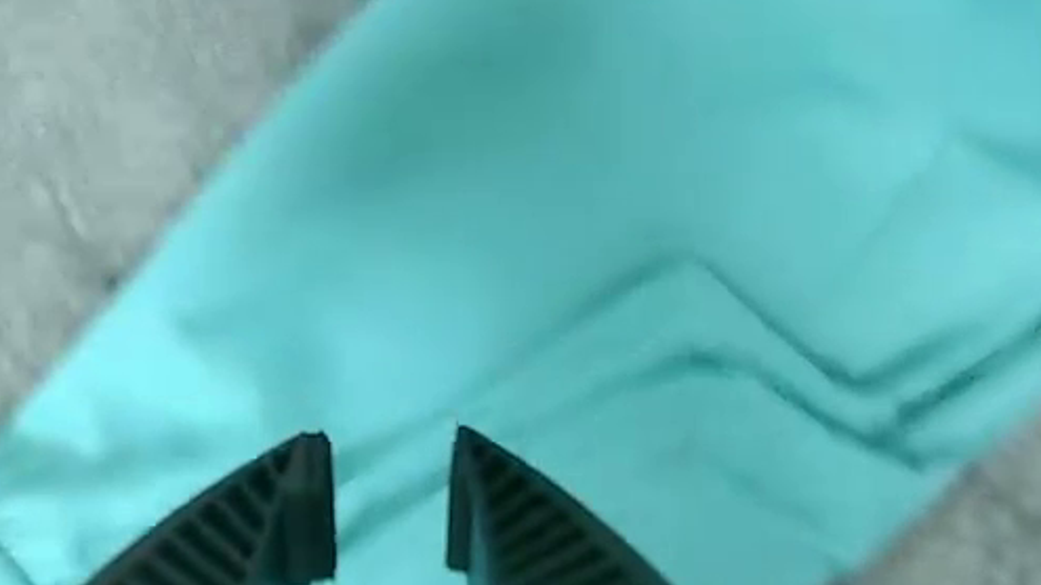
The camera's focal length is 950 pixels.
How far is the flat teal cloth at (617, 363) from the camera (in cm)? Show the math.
True size: about 14.9 cm
Opposite edges: (299, 79), (848, 570)
Size in the image = sqrt((848 - 299)^2 + (570 - 79)^2) = 737 px
Depth = focal length * true size / size in the image = 950 * 14.9 / 737 = 19.2 cm
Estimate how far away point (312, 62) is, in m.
0.197
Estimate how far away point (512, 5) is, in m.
0.193
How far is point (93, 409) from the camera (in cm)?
20.5
